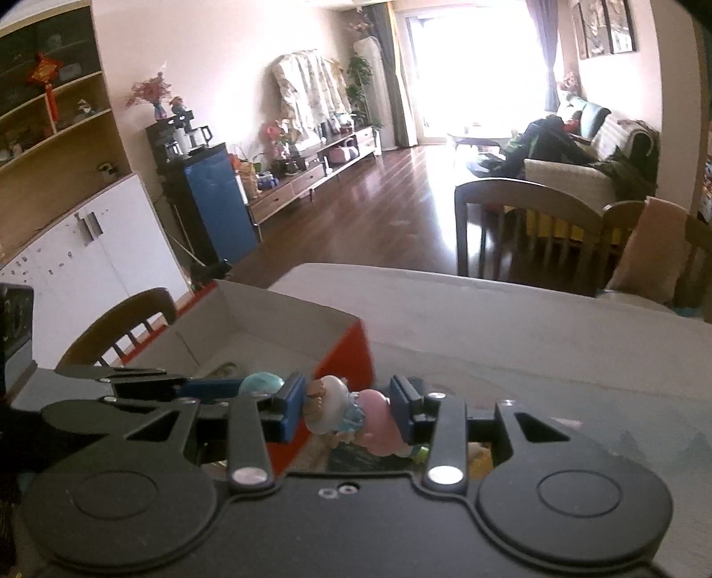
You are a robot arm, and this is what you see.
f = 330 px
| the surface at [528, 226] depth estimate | 5.5 feet |
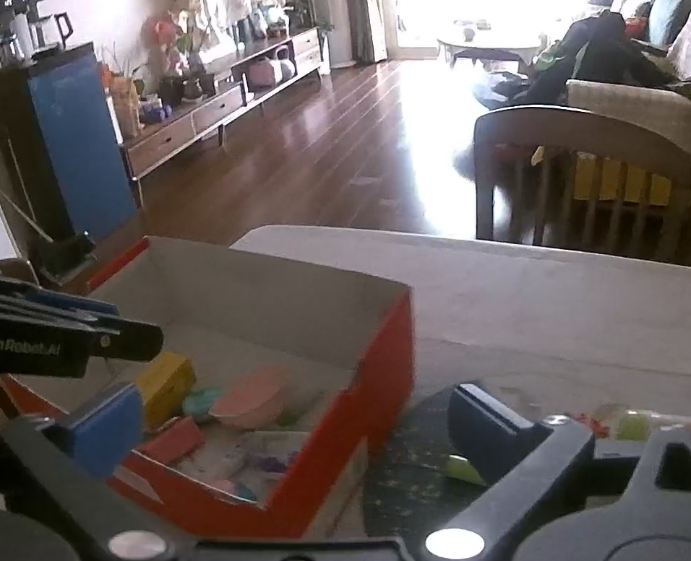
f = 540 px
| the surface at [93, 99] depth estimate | 7.0 feet |
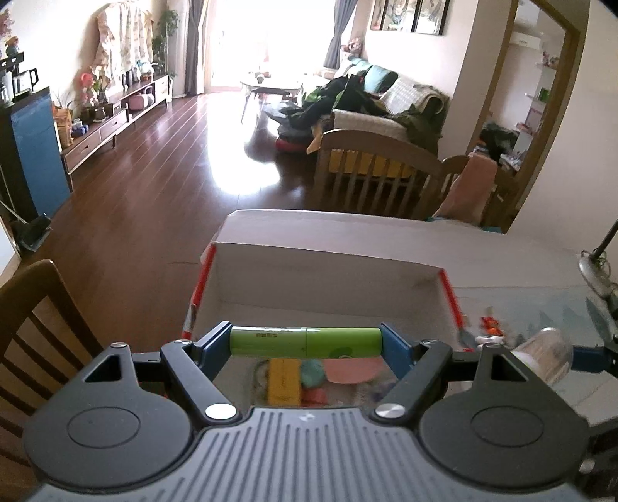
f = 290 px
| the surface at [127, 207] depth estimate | 5.5 feet |
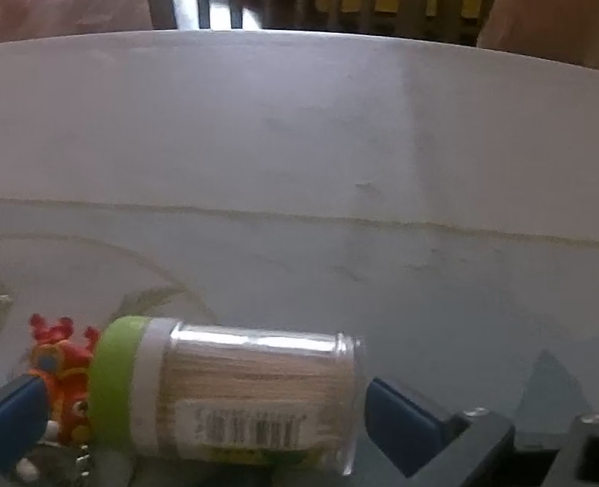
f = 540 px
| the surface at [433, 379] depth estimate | 0.6 feet |
